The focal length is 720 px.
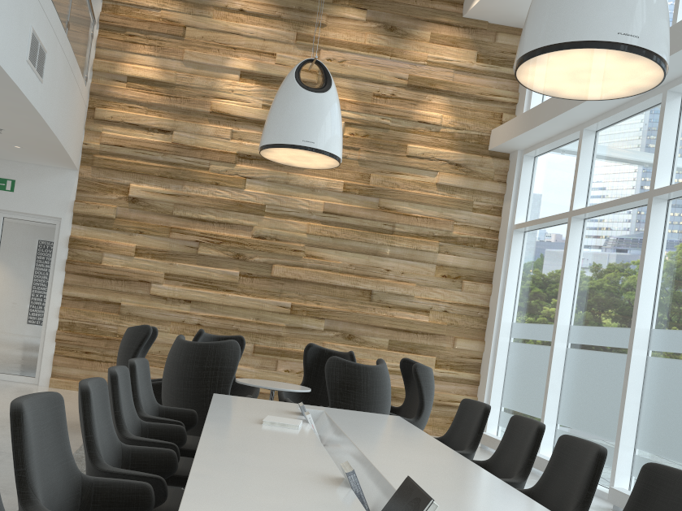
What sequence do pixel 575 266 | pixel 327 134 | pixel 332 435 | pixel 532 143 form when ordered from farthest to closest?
pixel 532 143 > pixel 575 266 > pixel 327 134 > pixel 332 435

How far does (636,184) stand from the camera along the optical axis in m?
8.10

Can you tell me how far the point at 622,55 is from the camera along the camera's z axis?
13.7ft

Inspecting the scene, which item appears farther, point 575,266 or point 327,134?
point 575,266

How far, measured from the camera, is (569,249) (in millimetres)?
8987

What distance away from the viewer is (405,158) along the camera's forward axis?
10.8 meters

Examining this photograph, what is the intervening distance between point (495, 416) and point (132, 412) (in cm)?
705

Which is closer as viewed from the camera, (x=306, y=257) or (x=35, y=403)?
(x=35, y=403)

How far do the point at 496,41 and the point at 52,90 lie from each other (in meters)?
6.43

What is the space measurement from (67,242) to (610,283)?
23.6ft

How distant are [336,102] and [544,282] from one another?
3985 mm

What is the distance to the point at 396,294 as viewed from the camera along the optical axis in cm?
1056

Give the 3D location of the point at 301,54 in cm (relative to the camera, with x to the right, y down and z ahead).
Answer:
(-57, -290, 1075)

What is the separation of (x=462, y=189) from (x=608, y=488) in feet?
16.0

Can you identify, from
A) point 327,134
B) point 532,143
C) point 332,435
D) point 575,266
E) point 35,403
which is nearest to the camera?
point 35,403

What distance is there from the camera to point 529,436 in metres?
4.39

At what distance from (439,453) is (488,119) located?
7.72m

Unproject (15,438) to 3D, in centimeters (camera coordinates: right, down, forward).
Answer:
(-112, 62, 239)

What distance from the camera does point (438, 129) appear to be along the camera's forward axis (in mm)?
10863

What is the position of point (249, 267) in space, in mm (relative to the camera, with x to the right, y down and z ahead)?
(-1314, 178, 10393)

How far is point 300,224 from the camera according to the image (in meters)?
10.5

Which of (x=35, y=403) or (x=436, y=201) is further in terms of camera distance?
(x=436, y=201)

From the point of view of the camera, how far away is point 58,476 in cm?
269
